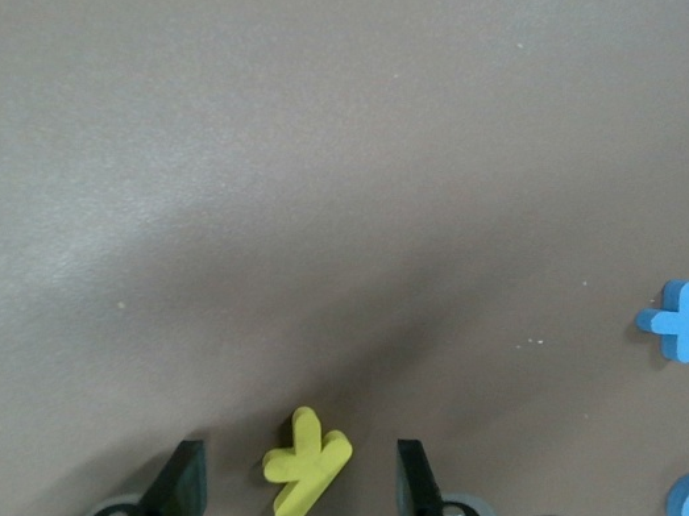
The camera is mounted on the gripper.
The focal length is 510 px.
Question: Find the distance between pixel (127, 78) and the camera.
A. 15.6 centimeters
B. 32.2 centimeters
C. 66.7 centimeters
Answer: A

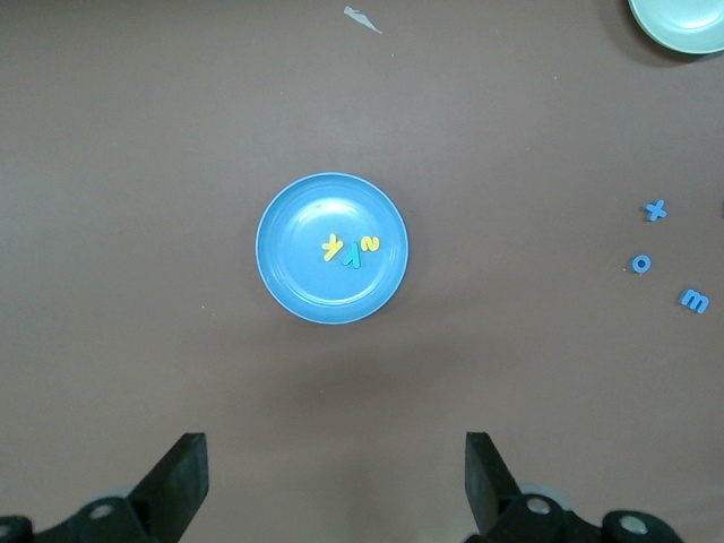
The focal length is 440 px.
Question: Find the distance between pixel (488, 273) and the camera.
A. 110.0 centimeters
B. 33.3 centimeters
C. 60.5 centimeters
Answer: C

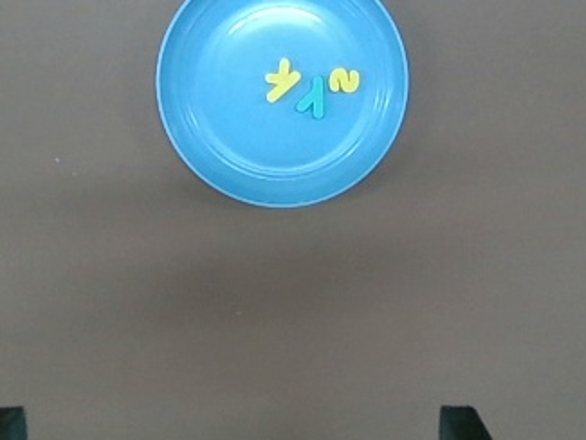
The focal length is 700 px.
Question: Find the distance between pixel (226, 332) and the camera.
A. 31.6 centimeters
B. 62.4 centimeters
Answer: B

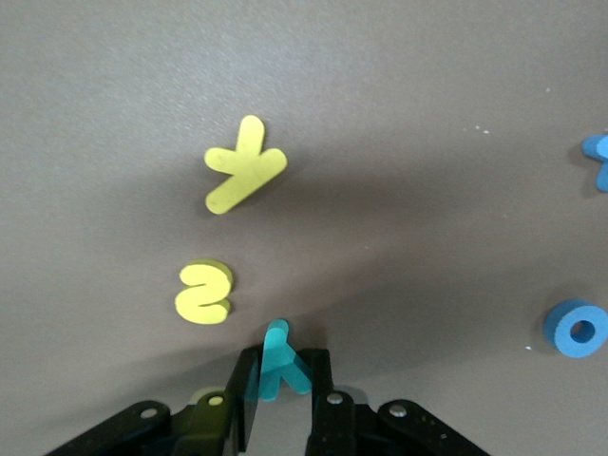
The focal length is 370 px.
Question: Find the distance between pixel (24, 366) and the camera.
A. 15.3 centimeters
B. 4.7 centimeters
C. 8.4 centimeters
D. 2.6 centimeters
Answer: A

